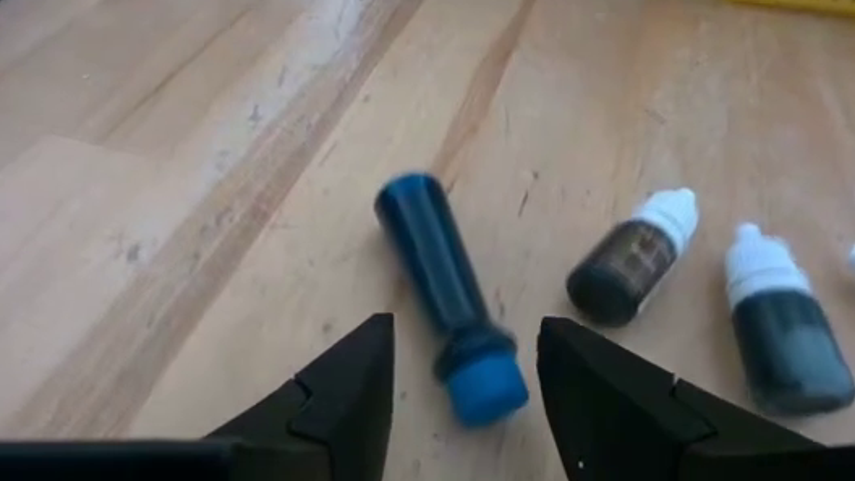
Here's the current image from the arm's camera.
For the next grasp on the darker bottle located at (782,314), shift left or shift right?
Right.
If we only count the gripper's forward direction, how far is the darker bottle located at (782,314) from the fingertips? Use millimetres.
7 mm.
